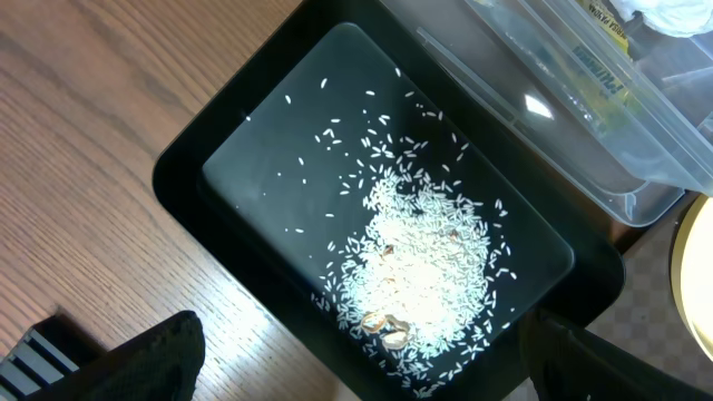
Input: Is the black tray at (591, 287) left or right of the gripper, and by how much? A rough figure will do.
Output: 16 cm to the right
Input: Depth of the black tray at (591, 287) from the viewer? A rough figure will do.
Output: 25 cm
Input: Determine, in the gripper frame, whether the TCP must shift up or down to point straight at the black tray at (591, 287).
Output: down
